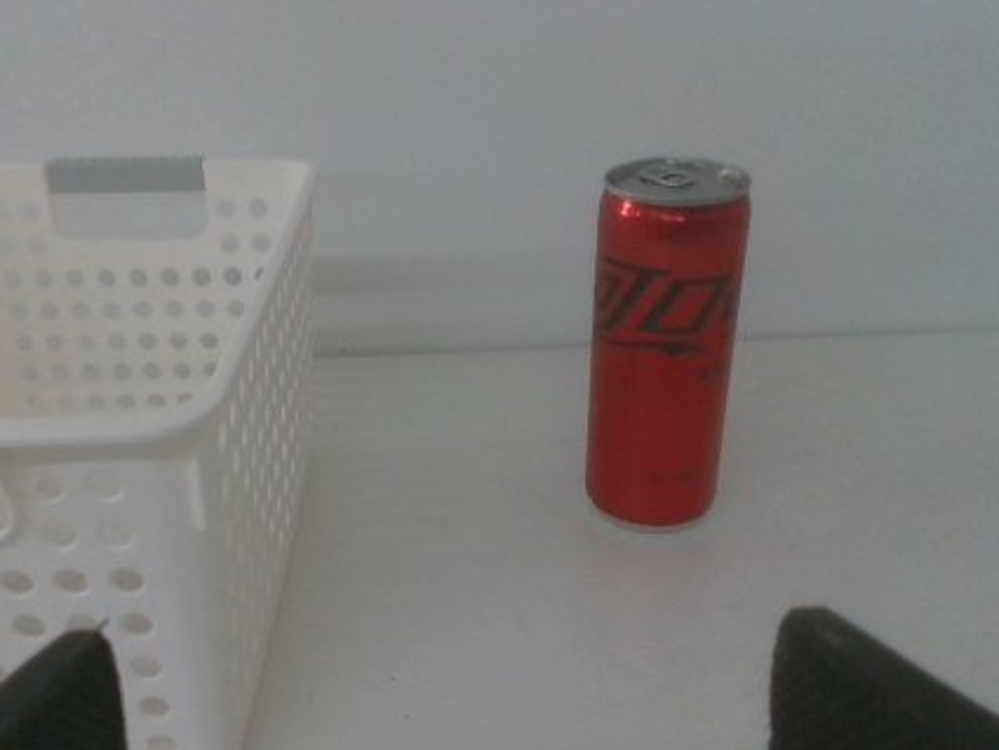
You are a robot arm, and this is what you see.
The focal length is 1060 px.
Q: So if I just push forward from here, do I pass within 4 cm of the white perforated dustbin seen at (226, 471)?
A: nope
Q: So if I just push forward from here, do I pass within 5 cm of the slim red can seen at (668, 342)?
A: nope
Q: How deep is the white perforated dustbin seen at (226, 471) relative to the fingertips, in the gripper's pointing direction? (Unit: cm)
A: about 18.2 cm
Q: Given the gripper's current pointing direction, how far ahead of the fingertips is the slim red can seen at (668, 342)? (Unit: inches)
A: about 11.5 in
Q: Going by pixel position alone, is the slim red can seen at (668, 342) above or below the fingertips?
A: above
